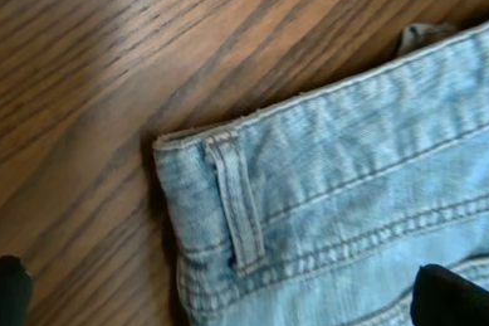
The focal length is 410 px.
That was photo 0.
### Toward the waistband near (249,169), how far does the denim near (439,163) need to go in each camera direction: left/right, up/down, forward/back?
Left by 8.2 cm; down by 0.0 cm; back by 2.5 cm

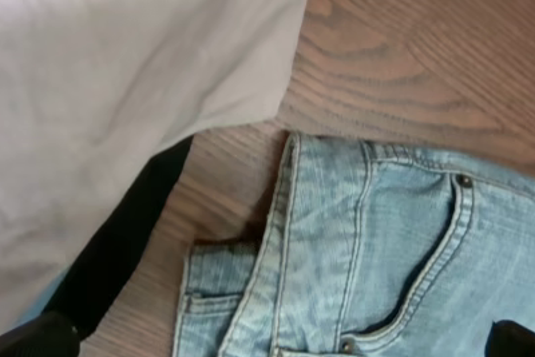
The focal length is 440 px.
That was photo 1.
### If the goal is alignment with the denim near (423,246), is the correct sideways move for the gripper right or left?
Right

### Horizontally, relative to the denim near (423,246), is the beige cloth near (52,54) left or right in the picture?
Left

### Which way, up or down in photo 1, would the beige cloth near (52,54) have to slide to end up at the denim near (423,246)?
Down

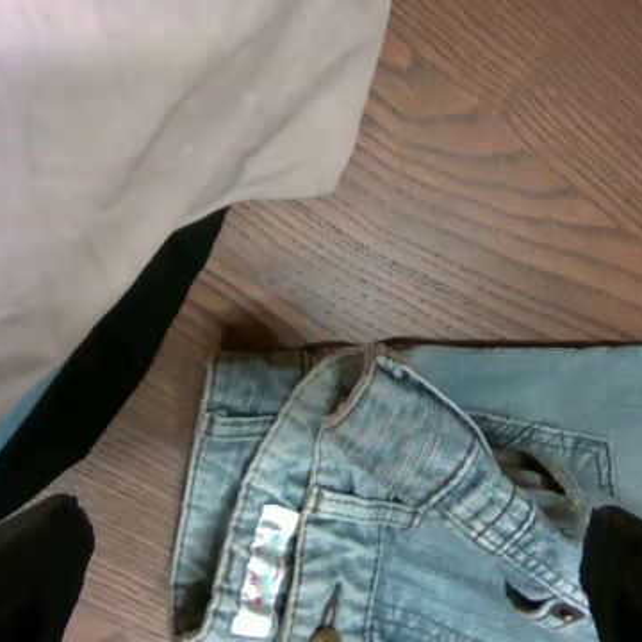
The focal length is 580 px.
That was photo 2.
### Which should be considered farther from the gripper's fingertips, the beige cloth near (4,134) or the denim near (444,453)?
The beige cloth

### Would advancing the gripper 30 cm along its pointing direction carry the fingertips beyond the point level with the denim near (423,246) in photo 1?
Yep

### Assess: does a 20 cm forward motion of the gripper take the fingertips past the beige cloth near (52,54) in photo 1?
Yep

